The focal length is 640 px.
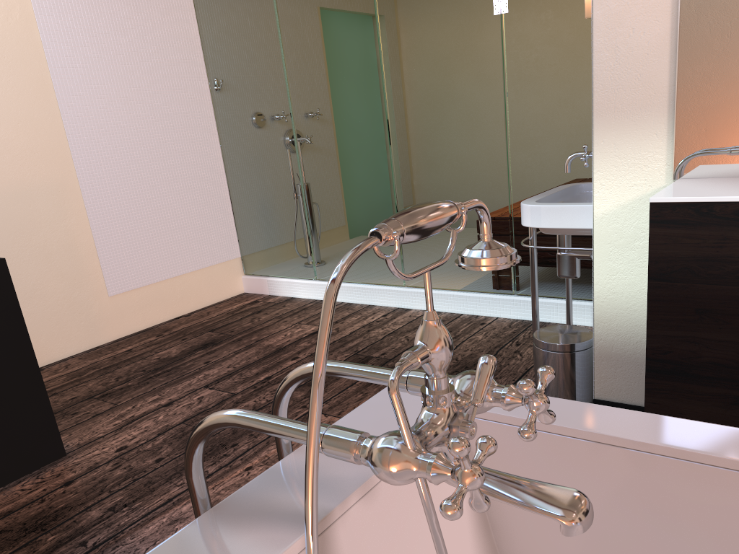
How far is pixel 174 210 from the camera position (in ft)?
13.3

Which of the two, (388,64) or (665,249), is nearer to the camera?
(665,249)

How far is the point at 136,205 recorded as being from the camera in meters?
3.81

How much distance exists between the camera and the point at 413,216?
1.79 feet

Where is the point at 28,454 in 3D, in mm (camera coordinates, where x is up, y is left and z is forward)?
(-546, 1223, 2294)

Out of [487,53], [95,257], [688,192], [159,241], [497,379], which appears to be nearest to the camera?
[688,192]

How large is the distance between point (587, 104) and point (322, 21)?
1.58 metres

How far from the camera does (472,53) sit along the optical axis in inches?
124

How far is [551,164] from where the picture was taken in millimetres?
3092

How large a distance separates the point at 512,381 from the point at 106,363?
2.11 m

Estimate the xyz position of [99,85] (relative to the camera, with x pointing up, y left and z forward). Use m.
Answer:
(1.22, 1.51, 3.58)

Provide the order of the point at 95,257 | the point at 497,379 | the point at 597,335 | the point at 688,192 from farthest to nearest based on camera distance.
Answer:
the point at 95,257 > the point at 497,379 > the point at 597,335 > the point at 688,192

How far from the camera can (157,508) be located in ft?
6.60

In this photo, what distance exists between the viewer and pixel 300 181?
158 inches

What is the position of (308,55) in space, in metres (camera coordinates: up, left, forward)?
(1.43, 0.35, 3.70)

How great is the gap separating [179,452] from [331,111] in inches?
87.0

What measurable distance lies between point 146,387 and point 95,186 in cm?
131

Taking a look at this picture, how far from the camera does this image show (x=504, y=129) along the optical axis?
3.17 m

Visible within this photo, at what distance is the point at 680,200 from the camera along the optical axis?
1517 mm

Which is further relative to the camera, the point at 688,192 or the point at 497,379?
the point at 497,379

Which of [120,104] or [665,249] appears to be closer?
[665,249]

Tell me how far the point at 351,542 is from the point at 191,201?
367cm

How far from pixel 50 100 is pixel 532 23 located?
97.5 inches
